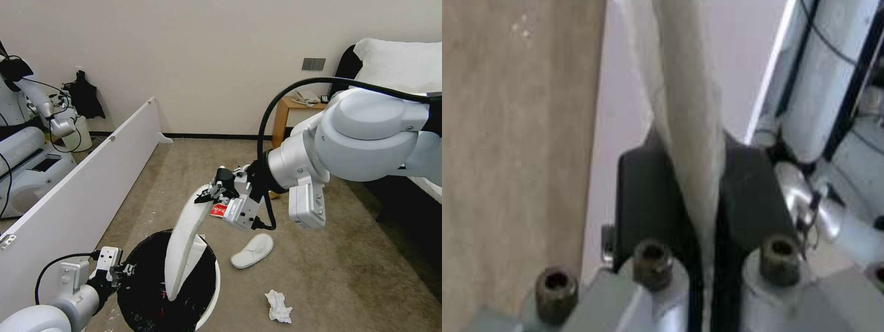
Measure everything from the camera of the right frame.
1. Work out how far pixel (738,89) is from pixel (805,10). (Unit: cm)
52.9
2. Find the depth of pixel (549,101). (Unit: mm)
1089
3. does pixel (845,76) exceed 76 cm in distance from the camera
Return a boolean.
True
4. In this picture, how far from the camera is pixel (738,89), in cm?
89.3
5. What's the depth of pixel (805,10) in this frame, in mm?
1312
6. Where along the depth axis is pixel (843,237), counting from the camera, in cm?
144.8
